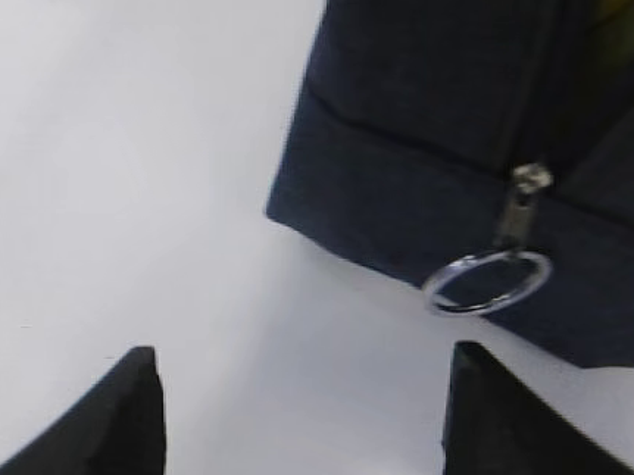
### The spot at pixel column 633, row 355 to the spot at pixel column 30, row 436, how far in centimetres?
~18.4 centimeters.

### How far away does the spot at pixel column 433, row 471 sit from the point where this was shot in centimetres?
~21.7 centimeters.

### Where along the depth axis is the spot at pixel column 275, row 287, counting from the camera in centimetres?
~24.7 centimeters.

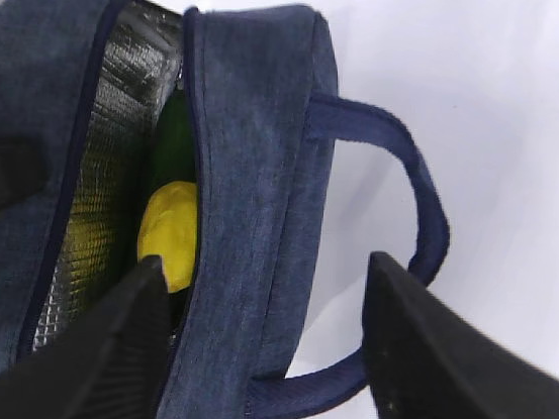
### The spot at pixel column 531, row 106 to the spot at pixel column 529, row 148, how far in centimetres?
~3.0 centimeters.

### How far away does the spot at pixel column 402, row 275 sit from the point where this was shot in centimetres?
~10.8 centimeters.

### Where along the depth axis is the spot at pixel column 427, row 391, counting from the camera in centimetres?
~8.4 centimeters.

